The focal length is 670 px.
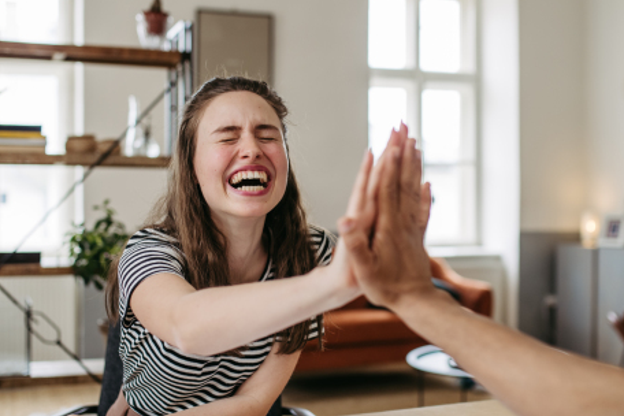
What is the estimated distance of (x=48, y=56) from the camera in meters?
3.06

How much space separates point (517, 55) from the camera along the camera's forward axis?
5382 millimetres

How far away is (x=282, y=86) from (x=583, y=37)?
2.64 metres

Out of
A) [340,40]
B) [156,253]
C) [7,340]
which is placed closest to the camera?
[156,253]

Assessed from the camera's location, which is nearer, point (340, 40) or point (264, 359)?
point (264, 359)

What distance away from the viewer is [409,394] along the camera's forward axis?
13.0 ft

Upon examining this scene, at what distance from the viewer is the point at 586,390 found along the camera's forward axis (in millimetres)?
633

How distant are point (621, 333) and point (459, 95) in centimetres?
299

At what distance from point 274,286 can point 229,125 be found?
1.76 ft

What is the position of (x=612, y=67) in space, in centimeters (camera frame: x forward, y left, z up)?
(524, -240, 112)

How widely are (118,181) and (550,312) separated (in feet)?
11.4

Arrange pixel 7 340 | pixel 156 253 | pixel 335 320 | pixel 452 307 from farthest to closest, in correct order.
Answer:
pixel 335 320, pixel 7 340, pixel 156 253, pixel 452 307

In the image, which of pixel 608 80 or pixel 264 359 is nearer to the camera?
pixel 264 359

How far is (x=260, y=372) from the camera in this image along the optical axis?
139cm

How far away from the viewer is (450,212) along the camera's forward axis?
19.1ft

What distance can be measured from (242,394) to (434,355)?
2037 millimetres

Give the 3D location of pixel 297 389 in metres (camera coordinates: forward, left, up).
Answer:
(4.12, 0.09, -1.12)

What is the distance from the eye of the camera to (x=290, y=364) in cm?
142

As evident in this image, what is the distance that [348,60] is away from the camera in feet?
16.6

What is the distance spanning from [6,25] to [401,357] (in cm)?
347

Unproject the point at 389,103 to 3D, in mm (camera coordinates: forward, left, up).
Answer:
(5563, -645, 871)

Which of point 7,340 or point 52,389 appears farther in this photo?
point 52,389

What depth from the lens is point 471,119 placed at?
5.84 metres
